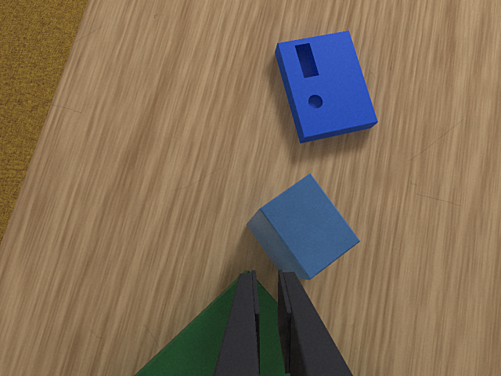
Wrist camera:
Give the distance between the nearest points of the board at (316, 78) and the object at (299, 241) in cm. 4.8
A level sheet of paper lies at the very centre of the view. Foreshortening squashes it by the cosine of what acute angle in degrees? 12
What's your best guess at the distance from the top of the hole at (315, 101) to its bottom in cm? 0.5
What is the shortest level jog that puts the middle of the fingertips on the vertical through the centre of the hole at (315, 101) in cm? 15.0
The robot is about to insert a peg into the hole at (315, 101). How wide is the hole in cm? 1.2
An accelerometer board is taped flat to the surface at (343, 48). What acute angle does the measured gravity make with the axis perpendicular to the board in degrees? 0
